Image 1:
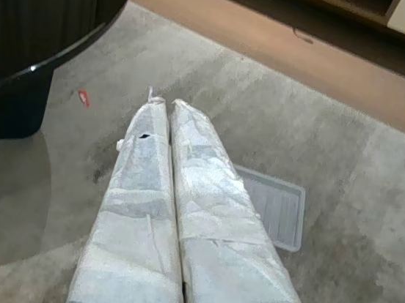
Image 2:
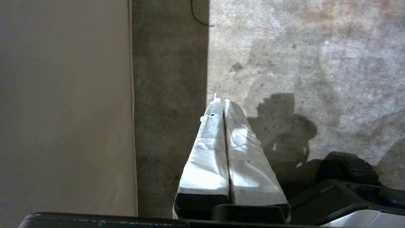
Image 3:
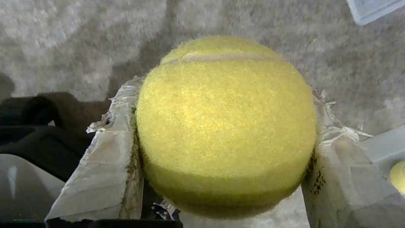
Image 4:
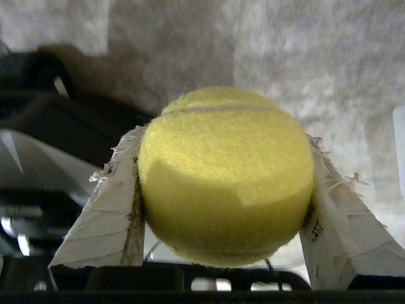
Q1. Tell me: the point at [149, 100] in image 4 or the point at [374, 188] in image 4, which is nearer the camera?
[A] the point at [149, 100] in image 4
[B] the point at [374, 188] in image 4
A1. [A] the point at [149, 100] in image 4

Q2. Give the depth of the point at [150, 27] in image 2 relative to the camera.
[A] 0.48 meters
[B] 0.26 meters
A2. [A] 0.48 meters

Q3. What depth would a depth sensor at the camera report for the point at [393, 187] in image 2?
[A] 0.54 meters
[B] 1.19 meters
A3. [A] 0.54 meters

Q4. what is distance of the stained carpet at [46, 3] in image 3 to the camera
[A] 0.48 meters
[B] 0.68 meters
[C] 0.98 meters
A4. [A] 0.48 meters

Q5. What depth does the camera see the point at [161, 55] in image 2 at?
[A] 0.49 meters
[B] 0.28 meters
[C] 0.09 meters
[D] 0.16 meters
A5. [A] 0.49 meters

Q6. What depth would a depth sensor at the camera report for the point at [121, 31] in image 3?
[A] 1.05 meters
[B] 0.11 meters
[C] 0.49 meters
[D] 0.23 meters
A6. [C] 0.49 meters

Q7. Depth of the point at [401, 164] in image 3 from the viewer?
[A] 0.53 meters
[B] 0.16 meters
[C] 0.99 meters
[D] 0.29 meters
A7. [A] 0.53 meters

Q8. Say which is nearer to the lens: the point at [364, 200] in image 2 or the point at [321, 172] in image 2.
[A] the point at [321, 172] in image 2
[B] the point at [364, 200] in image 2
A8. [B] the point at [364, 200] in image 2

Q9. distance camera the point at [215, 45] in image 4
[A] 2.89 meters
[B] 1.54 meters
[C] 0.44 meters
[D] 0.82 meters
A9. [C] 0.44 meters

